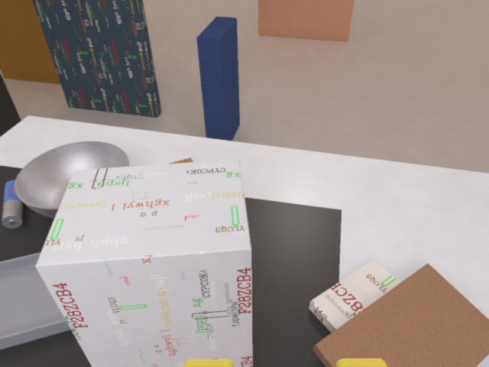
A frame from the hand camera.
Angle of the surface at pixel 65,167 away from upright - 34 deg
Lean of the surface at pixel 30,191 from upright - 27 deg
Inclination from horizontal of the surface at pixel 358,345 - 9 deg
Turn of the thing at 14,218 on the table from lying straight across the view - 68 deg
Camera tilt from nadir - 50 deg
